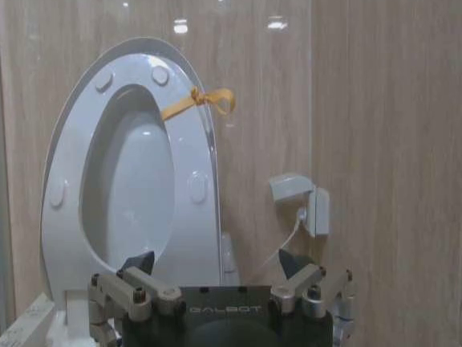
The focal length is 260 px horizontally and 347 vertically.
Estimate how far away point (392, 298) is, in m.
0.410
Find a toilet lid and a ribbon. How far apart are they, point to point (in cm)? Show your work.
Toilet lid: at (129, 183), depth ≈ 60.6 cm
Ribbon: at (220, 95), depth ≈ 52.3 cm
Gap across the image ≈ 24.8 cm
Depth gap = 60.6 - 52.3 = 8.3 cm
Total distance = sqrt(gap across the image^2 + depth gap^2) = sqrt(24.8^2 + 8.3^2) = 26.2 cm
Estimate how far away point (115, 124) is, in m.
0.595
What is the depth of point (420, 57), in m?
0.355
